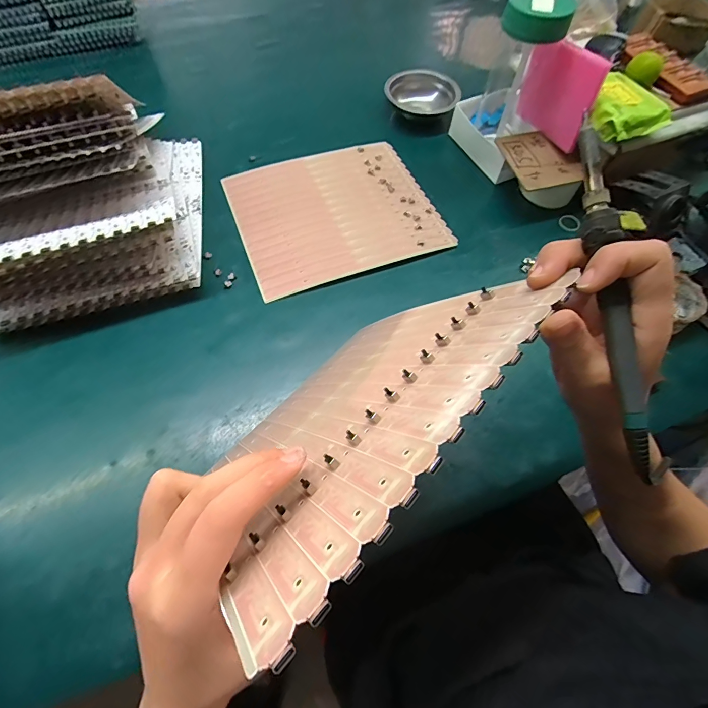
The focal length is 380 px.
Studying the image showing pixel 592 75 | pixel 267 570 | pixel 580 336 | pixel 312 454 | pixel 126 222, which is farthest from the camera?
pixel 592 75

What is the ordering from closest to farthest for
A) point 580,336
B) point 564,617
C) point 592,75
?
point 580,336, point 564,617, point 592,75

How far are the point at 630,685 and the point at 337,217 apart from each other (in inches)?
21.66

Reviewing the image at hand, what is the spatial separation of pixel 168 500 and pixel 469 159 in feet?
2.284

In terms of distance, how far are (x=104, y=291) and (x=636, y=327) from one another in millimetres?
531

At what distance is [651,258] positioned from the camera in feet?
0.627

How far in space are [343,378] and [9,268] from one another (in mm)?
371

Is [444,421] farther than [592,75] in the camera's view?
No

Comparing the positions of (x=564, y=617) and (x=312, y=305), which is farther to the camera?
(x=312, y=305)

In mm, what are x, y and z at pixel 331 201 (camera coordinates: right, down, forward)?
(-34, -233, 582)

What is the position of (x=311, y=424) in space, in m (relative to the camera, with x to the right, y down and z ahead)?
(-0.031, 0.051, 0.276)

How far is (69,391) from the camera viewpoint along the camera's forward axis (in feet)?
1.413

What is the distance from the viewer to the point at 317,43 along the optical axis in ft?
3.459

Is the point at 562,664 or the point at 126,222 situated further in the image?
the point at 126,222

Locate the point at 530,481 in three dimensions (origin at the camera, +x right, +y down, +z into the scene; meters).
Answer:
(0.184, 0.133, 0.397)

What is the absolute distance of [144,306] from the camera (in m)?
0.473

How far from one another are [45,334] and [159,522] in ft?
1.314

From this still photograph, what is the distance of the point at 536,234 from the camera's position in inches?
21.81

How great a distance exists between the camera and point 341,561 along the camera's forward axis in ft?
0.472

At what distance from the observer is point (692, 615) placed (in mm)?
242

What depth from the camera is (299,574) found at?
15.1 cm

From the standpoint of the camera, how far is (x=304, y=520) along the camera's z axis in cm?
18.0

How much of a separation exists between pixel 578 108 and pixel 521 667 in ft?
2.225
